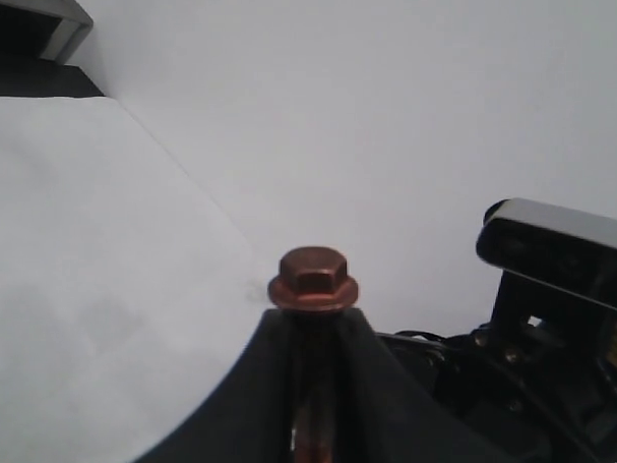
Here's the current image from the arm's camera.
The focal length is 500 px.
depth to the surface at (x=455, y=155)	574 millimeters.
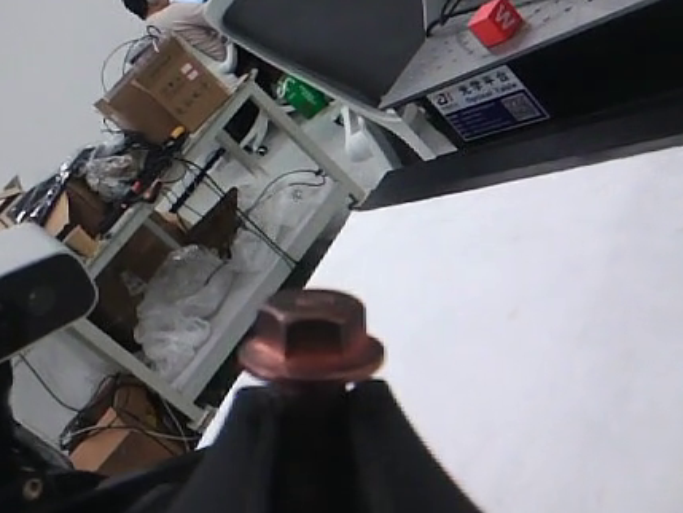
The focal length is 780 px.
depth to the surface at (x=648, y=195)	491 millimeters.
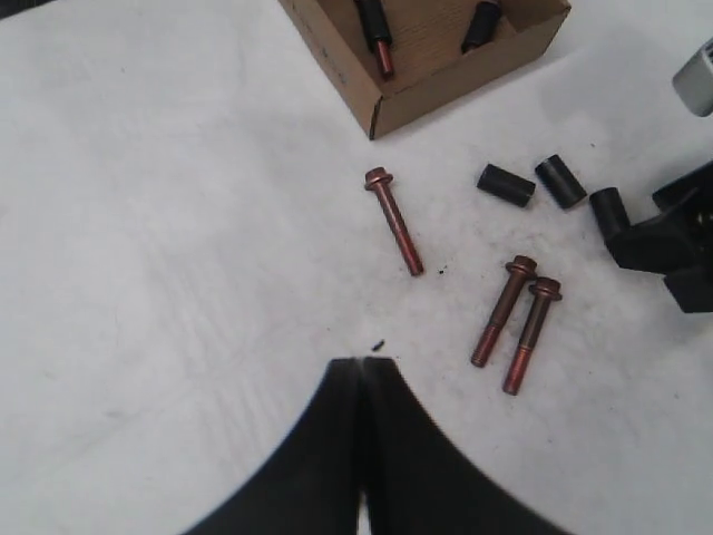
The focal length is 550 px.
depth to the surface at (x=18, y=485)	291 millimeters.
